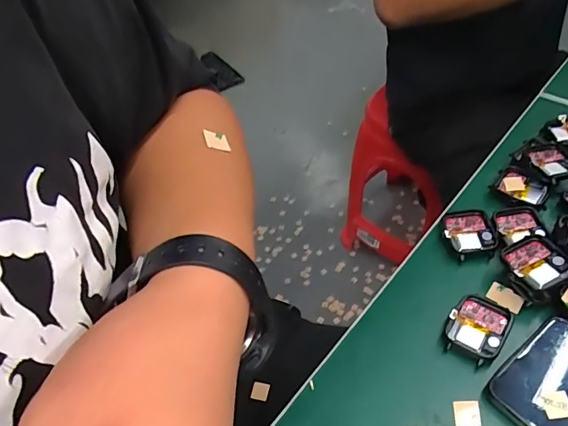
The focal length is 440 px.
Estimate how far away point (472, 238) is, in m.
0.344
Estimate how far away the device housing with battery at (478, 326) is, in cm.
30.1
